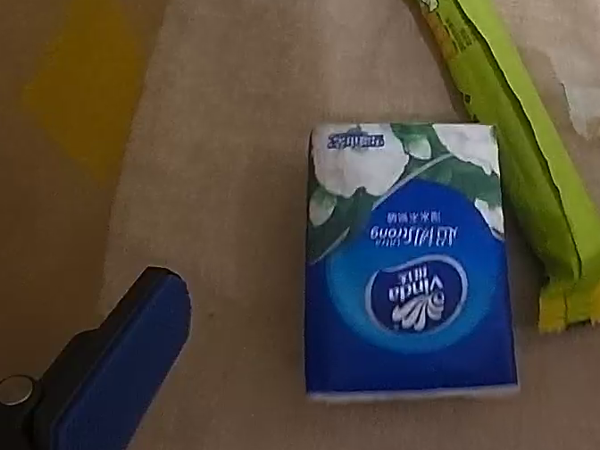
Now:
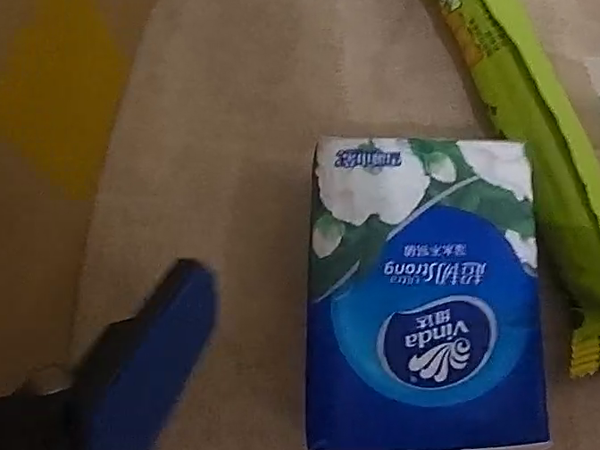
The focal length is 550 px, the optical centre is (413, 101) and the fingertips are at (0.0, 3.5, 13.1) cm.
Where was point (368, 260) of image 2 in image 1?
[356, 226]
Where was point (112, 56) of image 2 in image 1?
[131, 59]
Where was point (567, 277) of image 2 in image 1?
[533, 242]
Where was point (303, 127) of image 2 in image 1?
[301, 116]
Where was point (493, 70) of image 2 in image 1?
[466, 63]
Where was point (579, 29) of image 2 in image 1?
[548, 25]
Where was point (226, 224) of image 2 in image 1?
[236, 202]
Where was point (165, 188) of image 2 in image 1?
[181, 174]
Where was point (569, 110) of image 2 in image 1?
[534, 96]
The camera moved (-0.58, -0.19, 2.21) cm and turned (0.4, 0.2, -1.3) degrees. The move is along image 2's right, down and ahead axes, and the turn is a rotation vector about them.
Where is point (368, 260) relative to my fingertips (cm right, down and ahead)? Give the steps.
Same point in image 1: (356, 226)
Lens distortion: small
With the camera's turn undone = (356, 226) rotated by (-0.4, -0.2, 1.3) degrees = (351, 229)
Parallax in y = 229 - 260 = -31 px
Pixels from centre = 229 - 101 = 128 px
Depth = (focal length * move down - pixels from centre * move ahead) / parallax = (550 * (-0.19) - 128 * 2.21) / (-31) = (-104.5 - 282.88) / (-31) = -387.38 / (-31) = 12.5 cm
Right of the camera = (x - centre x) * depth / focal length = (368 - 413) * 12.5 / 550 = -1.0 cm
Down from the camera = (y - centre y) * depth / focal length = (260 - 101) * 12.5 / 550 = 3.6 cm
From the fingertips = (right, down, depth) - fingertips = (-1.0, 3.6, 12.5) - (0.0, 3.5, 13.1) = (-1.0, 0.1, -0.6) cm
If I closed now, would that point be between the fingertips? yes
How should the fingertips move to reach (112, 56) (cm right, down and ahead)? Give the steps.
Same point in image 1: (131, 59)
Lens distortion: too large to triangulate
Estimated depth ≈ 15.0 cm
Right of the camera ≈ -9.2 cm
Down from the camera ≈ -1.4 cm
From the fingertips = (right, down, depth) - fingertips = (-9.2, -1.4, 15.0) - (0.0, 3.5, 13.1) = (-9.2, -4.9, 1.9) cm
If I closed now, would that point be between the fingertips? no
